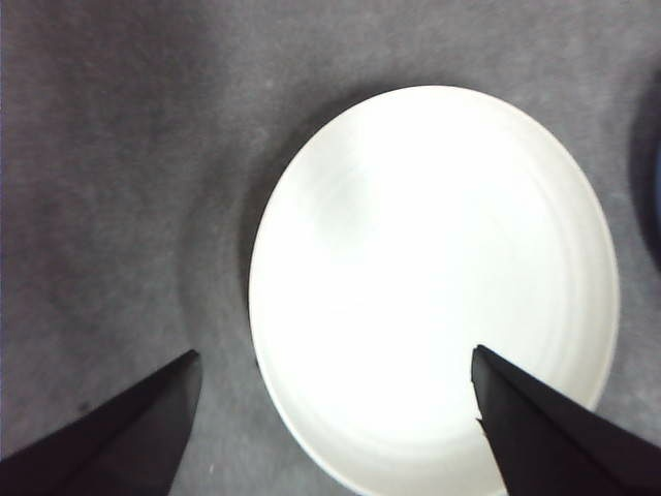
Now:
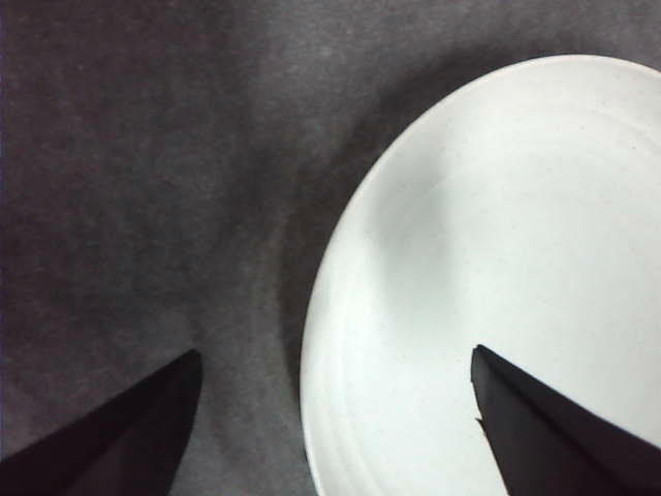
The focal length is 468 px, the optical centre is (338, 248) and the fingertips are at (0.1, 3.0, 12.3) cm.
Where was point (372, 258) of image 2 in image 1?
[302, 221]
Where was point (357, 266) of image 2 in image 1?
[291, 224]
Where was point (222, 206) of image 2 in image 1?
[198, 184]
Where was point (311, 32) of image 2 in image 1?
[259, 71]
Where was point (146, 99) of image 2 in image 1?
[146, 113]
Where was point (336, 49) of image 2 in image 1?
[276, 82]
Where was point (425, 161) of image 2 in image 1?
[336, 156]
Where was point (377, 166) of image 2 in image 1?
[300, 155]
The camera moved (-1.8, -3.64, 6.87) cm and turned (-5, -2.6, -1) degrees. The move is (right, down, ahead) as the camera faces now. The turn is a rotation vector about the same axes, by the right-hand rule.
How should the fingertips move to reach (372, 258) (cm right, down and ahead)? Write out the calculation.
Match in image 1: (302, 221)
Lens distortion: small
Corrected for the turn = (302, 221) rotated by (5, 2.6, 1) degrees = (324, 179)
Shift in y = 179 - 258 = -79 px
Pixels from centre = 179 - 248 = -69 px
Depth = (focal length * move down - pixels from centre * move ahead) / shift = (468 * (-3.64) - (-69) * 6.87) / (-79) = (-1703.52 - (-474.03)) / (-79) = -1229.49 / (-79) = 15.6 cm
Right of the camera = (x - centre x) * depth / focal length = (372 - 338) * 15.6 / 468 = 1.1 cm
Down from the camera = (y - centre y) * depth / focal length = (258 - 248) * 15.6 / 468 = 0.3 cm
Offset = (right, down, depth) - fingertips = (1.1, 0.3, 15.6) - (0.1, 3.0, 12.3) = (1.0, -2.7, 3.3) cm
Would closing now pinch that exact spot? no
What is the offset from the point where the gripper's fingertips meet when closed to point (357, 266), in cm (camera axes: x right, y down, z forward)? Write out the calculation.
Match in image 1: (291, 224)
Lens distortion: small
Corrected for the turn = (291, 224) rotated by (5, 2.6, 1) degrees = (313, 182)
Shift in y = 182 - 266 = -84 px
Pixels from centre = 182 - 248 = -66 px
Depth = (focal length * move down - pixels from centre * move ahead) / shift = (468 * (-3.64) - (-66) * 6.87) / (-84) = (-1703.52 - (-453.42)) / (-84) = -1250.1 / (-84) = 14.9 cm
Right of the camera = (x - centre x) * depth / focal length = (357 - 338) * 14.9 / 468 = 0.6 cm
Down from the camera = (y - centre y) * depth / focal length = (266 - 248) * 14.9 / 468 = 0.6 cm
Offset = (right, down, depth) - fingertips = (0.6, 0.6, 14.9) - (0.1, 3.0, 12.3) = (0.5, -2.4, 2.6) cm
Would closing now pinch that exact spot? no
